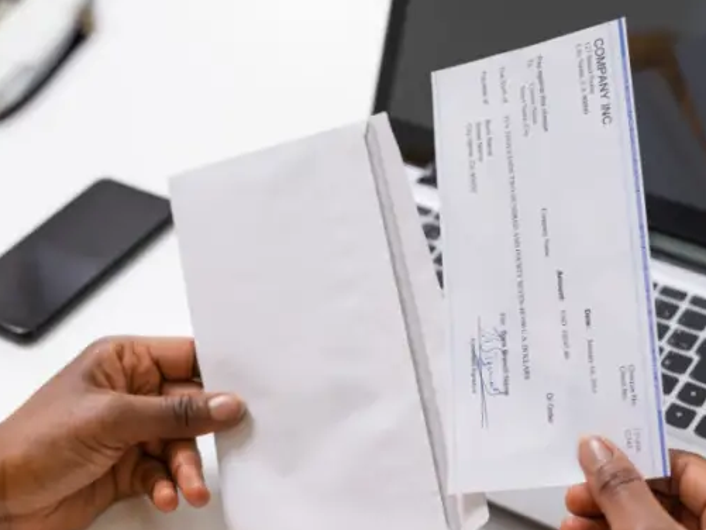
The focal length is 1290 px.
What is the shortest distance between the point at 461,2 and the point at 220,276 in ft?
0.92

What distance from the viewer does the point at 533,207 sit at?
2.05ft

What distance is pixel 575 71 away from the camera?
2.03 ft

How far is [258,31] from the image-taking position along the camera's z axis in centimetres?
117

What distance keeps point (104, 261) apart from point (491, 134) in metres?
0.36

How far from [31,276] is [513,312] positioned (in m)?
0.39

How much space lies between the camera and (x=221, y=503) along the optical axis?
712mm

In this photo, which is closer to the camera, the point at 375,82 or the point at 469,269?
the point at 469,269

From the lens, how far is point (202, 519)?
2.35 ft

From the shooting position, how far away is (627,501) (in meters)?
0.60

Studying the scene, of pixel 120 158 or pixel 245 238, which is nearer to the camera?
pixel 245 238

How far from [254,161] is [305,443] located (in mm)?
162

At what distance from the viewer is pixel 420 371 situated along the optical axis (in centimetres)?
68

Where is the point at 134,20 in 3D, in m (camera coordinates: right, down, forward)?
(-0.20, -0.23, 1.20)

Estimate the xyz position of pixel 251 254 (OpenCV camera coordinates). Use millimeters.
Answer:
(-57, -6, 716)

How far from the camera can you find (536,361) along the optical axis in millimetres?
630

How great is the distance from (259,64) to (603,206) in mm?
570

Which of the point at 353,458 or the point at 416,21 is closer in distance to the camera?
the point at 353,458

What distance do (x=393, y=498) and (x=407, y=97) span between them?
1.09ft

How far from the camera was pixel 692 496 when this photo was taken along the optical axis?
0.64 meters

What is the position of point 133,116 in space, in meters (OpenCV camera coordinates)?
(-0.18, -0.12, 1.06)
